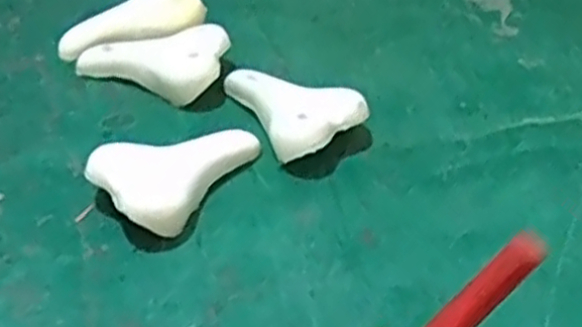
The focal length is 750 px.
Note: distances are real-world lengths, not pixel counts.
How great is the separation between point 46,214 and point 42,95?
11.05 inches

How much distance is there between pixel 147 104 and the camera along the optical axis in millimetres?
1200

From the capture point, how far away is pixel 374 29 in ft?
4.461

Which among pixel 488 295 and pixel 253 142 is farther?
pixel 253 142

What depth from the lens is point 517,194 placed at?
1.071 metres

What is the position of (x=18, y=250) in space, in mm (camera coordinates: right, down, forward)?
(-354, 113, 967)

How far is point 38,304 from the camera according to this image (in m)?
0.907

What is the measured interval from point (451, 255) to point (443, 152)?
0.757 ft

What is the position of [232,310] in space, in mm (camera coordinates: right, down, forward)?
(-72, 182, 921)

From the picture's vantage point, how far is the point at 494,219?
3.355 feet

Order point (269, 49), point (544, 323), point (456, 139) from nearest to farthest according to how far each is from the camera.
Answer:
1. point (544, 323)
2. point (456, 139)
3. point (269, 49)

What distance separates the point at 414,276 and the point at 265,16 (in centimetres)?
63.6

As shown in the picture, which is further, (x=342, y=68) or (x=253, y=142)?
(x=342, y=68)

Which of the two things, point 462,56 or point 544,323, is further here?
point 462,56

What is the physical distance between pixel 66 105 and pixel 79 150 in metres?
0.116

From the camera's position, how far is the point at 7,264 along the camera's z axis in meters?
0.950

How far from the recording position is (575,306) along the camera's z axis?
95.3 cm

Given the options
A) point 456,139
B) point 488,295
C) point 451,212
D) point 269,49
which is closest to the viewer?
point 488,295

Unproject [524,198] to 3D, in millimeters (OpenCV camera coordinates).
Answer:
(332, 50, 1066)

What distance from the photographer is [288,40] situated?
1336mm

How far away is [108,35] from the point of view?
1.264 m

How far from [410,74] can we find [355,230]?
373 mm

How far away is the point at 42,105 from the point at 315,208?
480 millimetres
